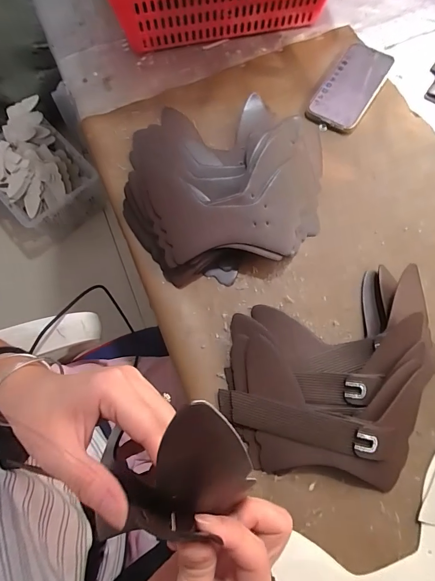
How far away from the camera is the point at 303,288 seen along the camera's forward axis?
16.53 inches

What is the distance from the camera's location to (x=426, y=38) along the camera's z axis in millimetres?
556

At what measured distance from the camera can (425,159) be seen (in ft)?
1.569

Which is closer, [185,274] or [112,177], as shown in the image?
[185,274]

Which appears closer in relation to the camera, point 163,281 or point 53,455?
point 53,455

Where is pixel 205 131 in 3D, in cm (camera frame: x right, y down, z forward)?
(-1.7, -23.3, 50.3)

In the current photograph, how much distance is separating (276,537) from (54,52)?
71.7 cm

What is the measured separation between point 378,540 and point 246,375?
199 mm

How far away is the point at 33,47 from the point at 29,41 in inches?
0.68

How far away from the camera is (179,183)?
0.422 m

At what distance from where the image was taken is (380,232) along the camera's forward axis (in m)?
0.445

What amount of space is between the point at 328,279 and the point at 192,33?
436mm

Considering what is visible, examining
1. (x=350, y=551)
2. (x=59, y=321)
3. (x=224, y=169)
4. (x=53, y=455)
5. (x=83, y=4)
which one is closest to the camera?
(x=53, y=455)

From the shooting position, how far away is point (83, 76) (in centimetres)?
54.1

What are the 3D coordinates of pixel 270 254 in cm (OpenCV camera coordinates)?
(6.2, -4.2, 40.2)

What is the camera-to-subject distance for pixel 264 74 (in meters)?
0.526

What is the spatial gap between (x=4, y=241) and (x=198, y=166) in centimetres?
120.5

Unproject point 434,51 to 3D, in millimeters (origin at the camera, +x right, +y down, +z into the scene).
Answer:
(344, -377, 544)

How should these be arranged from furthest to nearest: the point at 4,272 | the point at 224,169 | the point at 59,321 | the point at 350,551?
the point at 4,272 → the point at 59,321 → the point at 224,169 → the point at 350,551

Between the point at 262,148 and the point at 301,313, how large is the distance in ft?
0.683

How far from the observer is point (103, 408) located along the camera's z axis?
213mm

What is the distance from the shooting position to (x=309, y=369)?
372 millimetres

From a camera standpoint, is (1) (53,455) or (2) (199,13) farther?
(2) (199,13)
